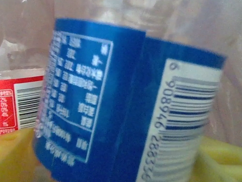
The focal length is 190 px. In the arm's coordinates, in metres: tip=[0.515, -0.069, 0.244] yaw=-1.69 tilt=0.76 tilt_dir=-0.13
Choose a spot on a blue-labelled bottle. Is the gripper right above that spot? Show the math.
Blue-labelled bottle: at (105, 98)
Spot straight below the gripper: (102, 138)
Offset right in the picture ≈ 0.001 m
Offset up in the picture ≈ 0.012 m
Picture right, in the arm's axes = (cos(yaw), sin(yaw)) = (cos(-1.69), sin(-1.69)) = (-0.119, -0.993)
Picture up, in the arm's axes = (-sin(yaw), cos(yaw)) = (0.993, -0.119)
Move = offset right · picture right + offset up · picture up = 0.001 · (-0.119, -0.993) + 0.012 · (0.993, -0.119) = (0.012, -0.002) m
Target = tip + move = (0.515, -0.069) + (0.012, -0.002) = (0.527, -0.071) m
Distance to move = √(0.012² + (-0.002)²) = 0.012 m
Lined up (within 0.02 m)? 0.012 < 0.02, so yes
